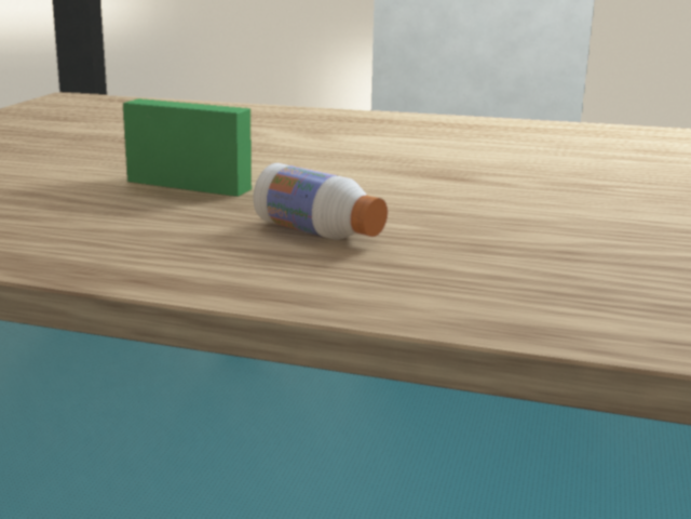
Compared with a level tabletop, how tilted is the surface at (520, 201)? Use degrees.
0°.
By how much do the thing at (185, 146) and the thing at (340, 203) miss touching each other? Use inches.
3 in.
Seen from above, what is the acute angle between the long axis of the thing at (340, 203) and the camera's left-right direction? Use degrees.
38°.
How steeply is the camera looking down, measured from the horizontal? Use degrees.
20°.
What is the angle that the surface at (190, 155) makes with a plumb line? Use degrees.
0°.
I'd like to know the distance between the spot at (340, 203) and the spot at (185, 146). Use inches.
8 in.
